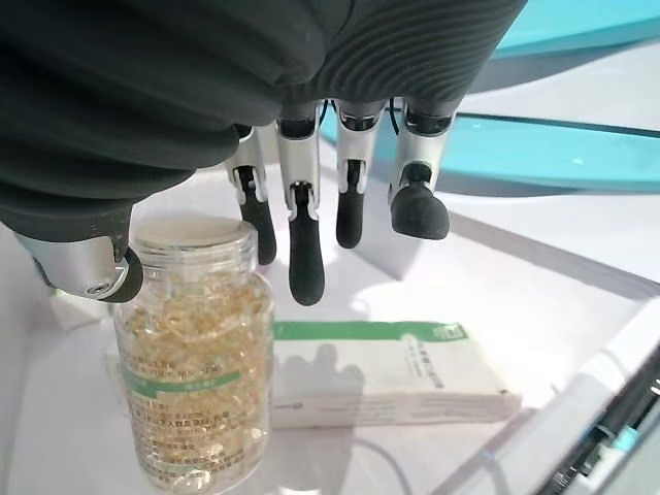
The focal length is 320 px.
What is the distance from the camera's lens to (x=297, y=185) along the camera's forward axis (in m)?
0.107

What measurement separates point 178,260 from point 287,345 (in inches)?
8.19

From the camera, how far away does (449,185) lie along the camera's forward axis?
0.293 meters

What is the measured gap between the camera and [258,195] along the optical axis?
11.0 cm

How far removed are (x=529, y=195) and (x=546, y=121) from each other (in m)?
0.052

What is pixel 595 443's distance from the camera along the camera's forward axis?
24.4 cm

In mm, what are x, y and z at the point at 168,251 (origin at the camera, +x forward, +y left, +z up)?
(87, 43, 0)

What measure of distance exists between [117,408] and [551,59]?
1.271 feet

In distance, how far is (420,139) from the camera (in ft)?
0.302

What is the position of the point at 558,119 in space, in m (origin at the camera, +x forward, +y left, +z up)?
(0.211, -0.155, 0.087)

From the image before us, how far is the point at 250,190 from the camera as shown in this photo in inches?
4.25

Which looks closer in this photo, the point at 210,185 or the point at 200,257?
the point at 200,257

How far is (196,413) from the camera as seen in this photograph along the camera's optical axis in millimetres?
92

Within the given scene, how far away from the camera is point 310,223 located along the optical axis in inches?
4.15

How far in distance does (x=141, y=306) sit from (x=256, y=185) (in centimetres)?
5.1

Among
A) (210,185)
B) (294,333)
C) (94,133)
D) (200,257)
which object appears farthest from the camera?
(210,185)

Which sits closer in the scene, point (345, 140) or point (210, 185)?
point (345, 140)
